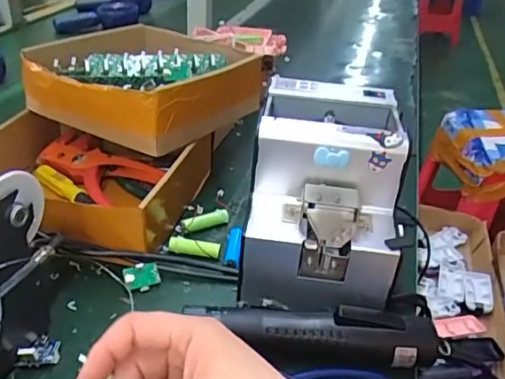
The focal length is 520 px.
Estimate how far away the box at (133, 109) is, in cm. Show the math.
Edge pixels: (21, 50), (247, 114)
True span: about 27.5 cm
Span in the image = sqrt((247 - 21)^2 + (114 - 50)^2) = 235 px
Distance = focal length * true span / span in the image = 520 * 27.5 / 235 = 60.9 cm
